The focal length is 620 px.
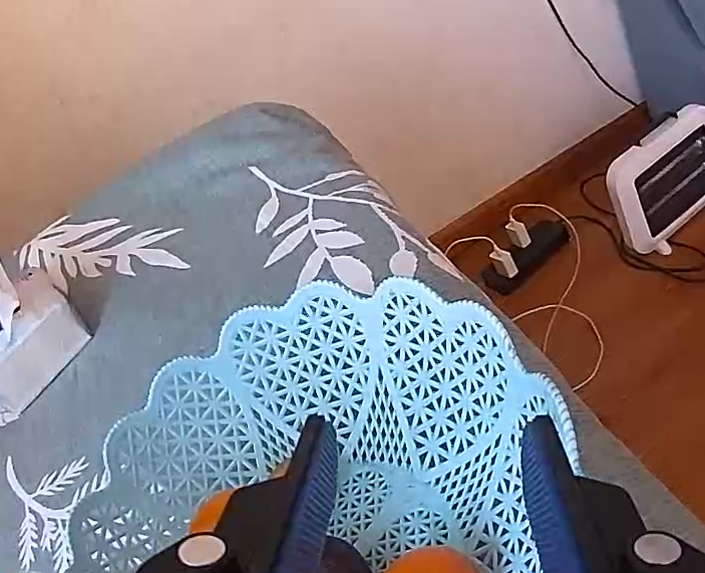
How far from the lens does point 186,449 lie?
0.270 m

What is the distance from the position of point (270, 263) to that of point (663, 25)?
1.259 meters

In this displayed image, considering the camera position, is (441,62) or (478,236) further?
(478,236)

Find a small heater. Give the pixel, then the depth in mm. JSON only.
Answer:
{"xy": [672, 176], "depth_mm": 1133}

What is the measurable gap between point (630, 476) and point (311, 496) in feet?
0.486

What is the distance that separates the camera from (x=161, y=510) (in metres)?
0.258

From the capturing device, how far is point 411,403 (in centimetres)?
24.1

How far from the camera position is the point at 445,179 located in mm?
1413

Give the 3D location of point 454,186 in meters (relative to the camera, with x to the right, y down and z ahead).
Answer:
(0.239, -0.237, 1.433)

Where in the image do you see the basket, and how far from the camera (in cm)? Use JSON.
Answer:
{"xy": [411, 356], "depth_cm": 23.8}

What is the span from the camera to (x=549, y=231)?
4.368 feet

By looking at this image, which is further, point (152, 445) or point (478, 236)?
point (478, 236)

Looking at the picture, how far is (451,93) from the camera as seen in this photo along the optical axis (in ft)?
4.324

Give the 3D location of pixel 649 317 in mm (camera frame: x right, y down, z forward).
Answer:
(570, 61, 1095)

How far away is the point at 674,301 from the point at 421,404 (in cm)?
104.5

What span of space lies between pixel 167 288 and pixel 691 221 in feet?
3.841

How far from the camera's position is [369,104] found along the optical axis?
4.170 feet

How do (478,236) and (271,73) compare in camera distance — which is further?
(478,236)

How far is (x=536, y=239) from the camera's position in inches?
52.25
